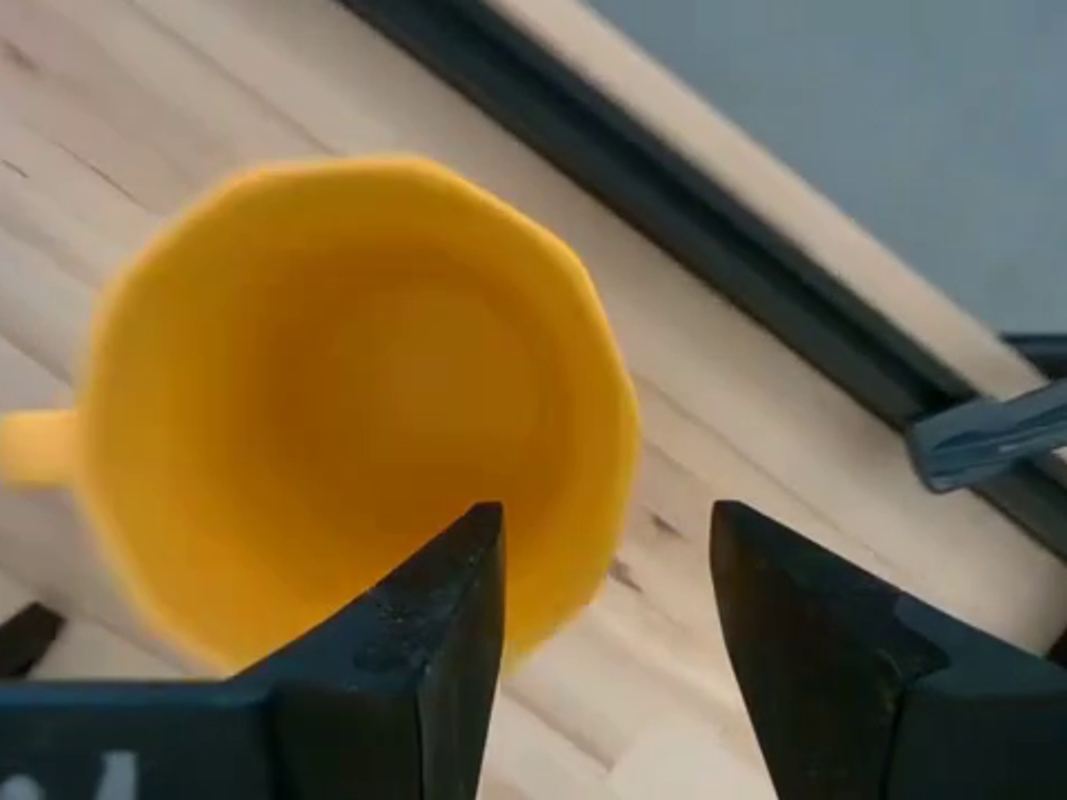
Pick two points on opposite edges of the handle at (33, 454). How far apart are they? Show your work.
Actual span ≈ 1.3 cm
Edge pixels: (33, 412), (33, 483)
Apparent span = 483 - 412 = 71 px
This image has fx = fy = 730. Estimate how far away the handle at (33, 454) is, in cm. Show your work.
Distance from the camera = focal length * actual span / apparent span = 730 * 1.3 / 71 = 13.4 cm
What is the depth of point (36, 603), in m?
0.213
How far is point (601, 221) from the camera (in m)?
0.216
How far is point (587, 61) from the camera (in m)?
0.209
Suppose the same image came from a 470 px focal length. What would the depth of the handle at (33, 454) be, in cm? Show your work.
Distance from the camera = focal length * actual span / apparent span = 470 * 1.3 / 71 = 8.6 cm
